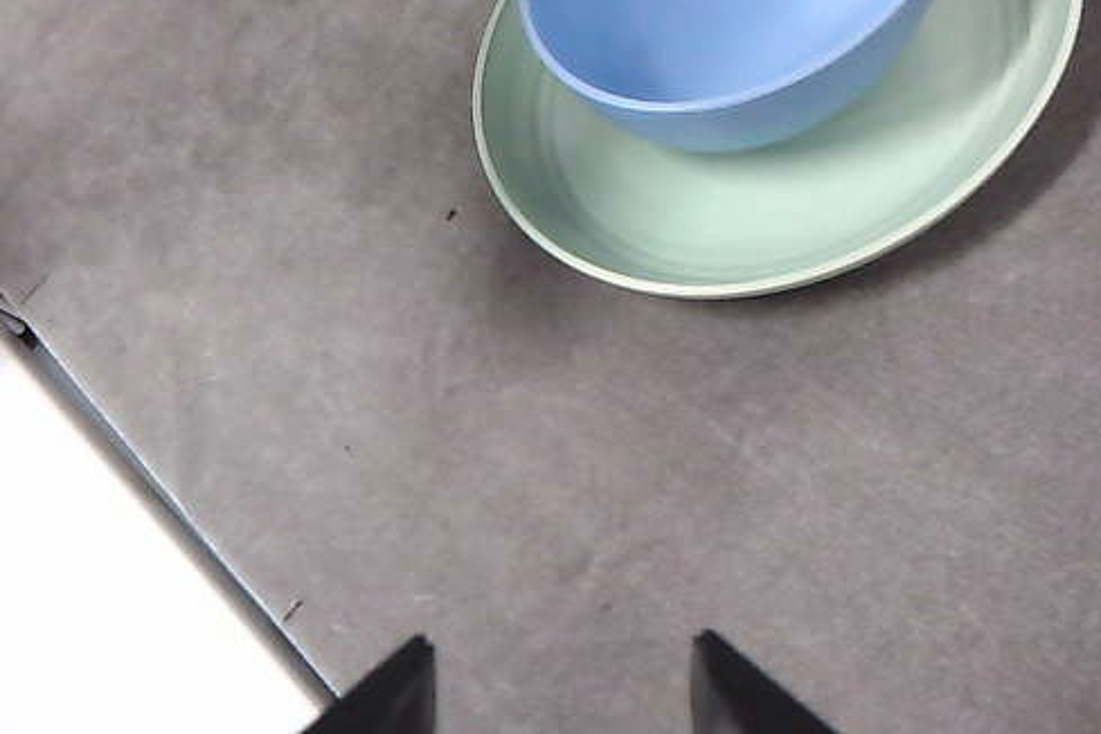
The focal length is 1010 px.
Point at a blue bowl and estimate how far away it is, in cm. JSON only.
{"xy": [717, 16], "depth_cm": 36.5}
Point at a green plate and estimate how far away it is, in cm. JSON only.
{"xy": [642, 215], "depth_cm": 35.3}
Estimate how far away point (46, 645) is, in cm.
38.1
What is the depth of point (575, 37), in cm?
34.4
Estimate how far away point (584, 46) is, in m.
0.345
